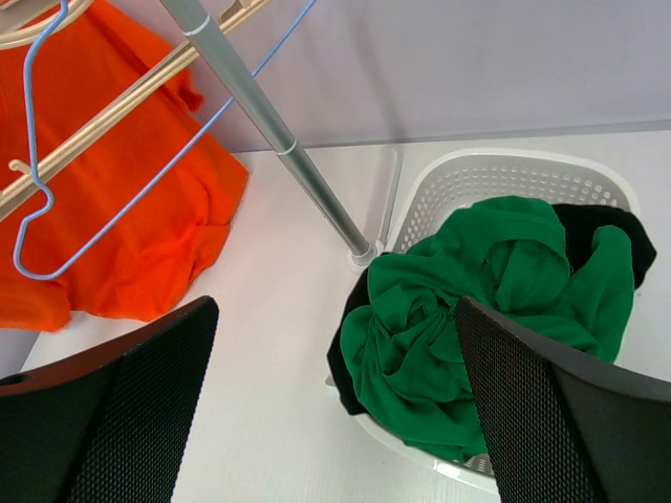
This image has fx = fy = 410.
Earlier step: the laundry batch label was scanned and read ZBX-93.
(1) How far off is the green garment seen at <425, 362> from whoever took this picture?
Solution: 13.6 inches
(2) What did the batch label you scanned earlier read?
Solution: The batch label read ZBX-93.
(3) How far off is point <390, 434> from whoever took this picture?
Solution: 14.9 inches
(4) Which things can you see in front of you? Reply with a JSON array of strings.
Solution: ["orange cloth", "green cloth", "black cloth", "white basket", "blue hanger", "beige hanger", "grey metal pole"]
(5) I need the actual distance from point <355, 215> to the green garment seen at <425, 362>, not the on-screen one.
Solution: 12.6 inches
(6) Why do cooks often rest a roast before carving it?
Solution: Resting lets the meat hold on to more of its juices when it is cut.
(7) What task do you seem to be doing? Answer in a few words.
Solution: Sorting or hanging laundry
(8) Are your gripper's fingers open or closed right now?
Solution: Your gripper is open.
